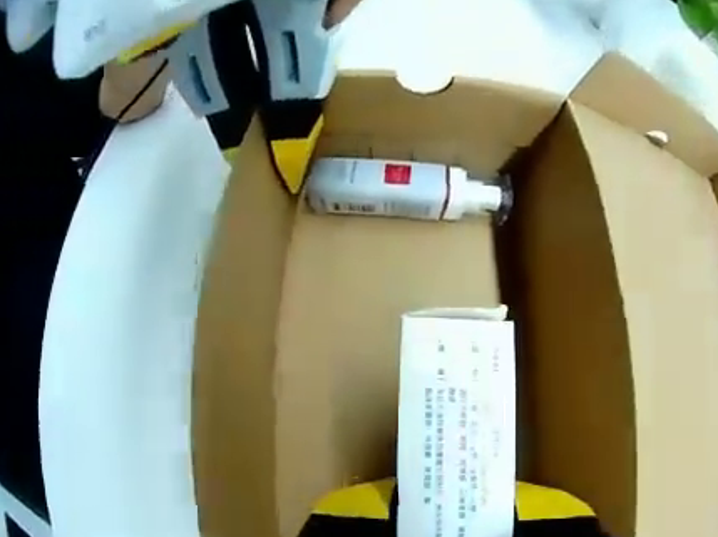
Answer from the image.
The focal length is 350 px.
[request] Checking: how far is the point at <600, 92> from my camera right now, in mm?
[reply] It's 137 mm away.
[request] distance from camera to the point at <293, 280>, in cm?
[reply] 20.8 cm.
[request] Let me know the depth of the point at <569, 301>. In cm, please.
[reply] Somewhere near 14.0 cm.
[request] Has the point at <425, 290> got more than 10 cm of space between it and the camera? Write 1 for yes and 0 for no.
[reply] 1
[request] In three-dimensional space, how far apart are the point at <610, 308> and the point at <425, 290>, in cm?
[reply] Approximately 10.8 cm.
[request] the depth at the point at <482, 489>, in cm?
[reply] It's roughly 7.4 cm from the lens.
